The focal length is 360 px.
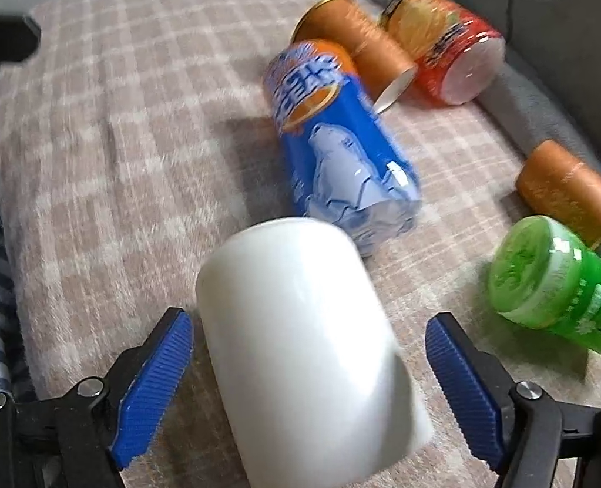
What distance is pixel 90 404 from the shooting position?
0.222 ft

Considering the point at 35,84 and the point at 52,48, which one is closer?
the point at 35,84

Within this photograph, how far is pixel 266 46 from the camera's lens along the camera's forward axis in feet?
0.957

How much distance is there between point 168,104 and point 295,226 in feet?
0.575

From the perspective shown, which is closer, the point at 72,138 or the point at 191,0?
the point at 72,138

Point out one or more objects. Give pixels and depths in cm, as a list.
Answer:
- white cup (310, 354): 10.6 cm

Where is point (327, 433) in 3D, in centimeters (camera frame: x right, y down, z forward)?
(0.8, 5.5, 9.6)

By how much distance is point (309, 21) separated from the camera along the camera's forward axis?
234mm

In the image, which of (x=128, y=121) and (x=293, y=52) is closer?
(x=293, y=52)

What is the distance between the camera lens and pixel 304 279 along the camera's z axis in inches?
4.66

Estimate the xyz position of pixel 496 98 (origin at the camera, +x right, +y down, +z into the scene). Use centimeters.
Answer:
(18.7, -13.6, 28.8)

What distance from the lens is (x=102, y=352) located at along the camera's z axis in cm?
15.9

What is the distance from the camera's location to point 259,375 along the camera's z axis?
0.353ft

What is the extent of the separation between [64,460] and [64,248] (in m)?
0.161

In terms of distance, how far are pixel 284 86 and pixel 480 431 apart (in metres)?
0.196

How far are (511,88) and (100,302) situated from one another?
0.364 metres

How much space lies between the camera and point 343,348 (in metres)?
0.108

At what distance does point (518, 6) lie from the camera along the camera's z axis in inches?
10.19
